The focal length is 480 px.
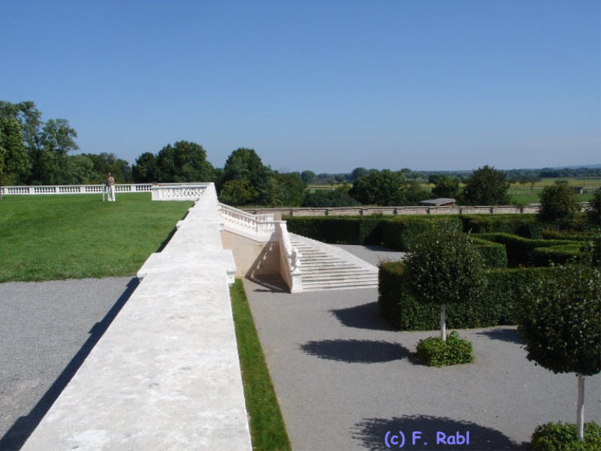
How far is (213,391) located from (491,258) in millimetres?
19464

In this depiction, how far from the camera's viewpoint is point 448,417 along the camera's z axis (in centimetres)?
823

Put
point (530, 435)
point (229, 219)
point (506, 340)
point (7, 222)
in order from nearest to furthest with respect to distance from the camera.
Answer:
point (530, 435) → point (506, 340) → point (7, 222) → point (229, 219)

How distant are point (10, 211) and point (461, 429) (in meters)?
22.9

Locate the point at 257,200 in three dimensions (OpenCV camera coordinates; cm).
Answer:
(-540, -315, 5941)

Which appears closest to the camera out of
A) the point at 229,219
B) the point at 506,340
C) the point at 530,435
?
the point at 530,435

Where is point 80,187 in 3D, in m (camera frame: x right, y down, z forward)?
(-17.71, -3.05, 38.19)

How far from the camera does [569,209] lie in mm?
30531

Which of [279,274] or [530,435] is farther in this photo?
[279,274]

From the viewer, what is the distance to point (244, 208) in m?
42.8

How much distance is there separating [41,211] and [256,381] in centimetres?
1740

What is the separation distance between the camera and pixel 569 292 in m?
6.77

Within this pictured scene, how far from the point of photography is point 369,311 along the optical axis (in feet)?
53.3

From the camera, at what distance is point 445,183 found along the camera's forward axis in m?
74.8

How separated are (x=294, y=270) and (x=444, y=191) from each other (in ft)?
195

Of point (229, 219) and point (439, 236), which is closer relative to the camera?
point (439, 236)

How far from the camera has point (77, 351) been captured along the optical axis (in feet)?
20.2

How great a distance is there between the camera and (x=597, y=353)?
6.36 meters

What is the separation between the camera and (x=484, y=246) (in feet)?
67.0

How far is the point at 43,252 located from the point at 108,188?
16703 millimetres

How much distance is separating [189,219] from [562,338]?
999 cm

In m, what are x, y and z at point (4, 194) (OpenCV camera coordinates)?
(-22.00, -2.31, 35.28)

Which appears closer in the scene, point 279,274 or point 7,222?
point 7,222
